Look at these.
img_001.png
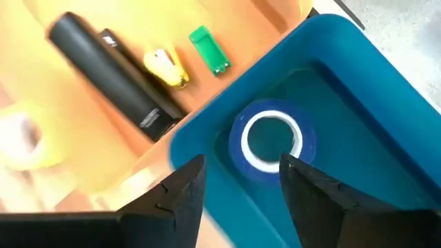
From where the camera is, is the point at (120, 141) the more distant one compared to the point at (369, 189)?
Yes

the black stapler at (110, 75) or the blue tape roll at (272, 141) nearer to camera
The black stapler is in front.

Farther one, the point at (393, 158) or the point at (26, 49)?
That's the point at (26, 49).

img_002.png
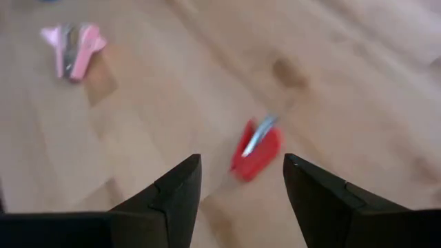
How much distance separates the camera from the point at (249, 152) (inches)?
About 5.7 inches.

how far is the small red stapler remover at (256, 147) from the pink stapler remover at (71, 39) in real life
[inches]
Roughly 7.8 inches in a straight line.

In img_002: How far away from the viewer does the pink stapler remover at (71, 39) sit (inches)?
Roughly 8.2 inches from the viewpoint.

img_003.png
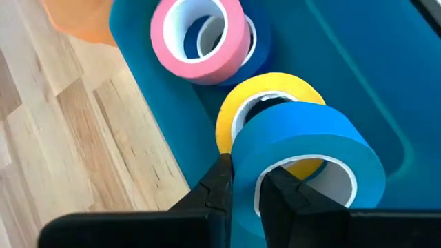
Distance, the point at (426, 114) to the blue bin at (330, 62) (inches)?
About 2.6 inches, straight-line.

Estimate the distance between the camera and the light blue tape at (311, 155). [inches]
Roughly 3.1 inches.

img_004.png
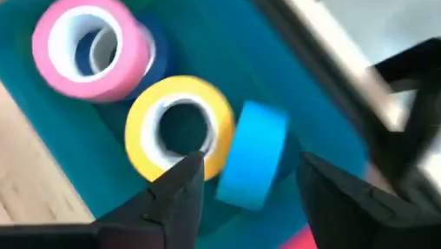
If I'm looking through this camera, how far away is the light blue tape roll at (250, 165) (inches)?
About 5.7 inches from the camera.

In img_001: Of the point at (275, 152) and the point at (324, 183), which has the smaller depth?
Going with the point at (324, 183).

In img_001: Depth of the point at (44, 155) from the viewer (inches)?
It's about 7.7 inches away.

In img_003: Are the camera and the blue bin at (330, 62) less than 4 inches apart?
No

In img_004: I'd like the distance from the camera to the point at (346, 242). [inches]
It's roughly 2.8 inches from the lens.

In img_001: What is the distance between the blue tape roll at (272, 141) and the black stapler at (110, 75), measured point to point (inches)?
Roughly 5.1 inches.

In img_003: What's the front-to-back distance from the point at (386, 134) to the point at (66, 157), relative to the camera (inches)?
That's about 3.1 inches.

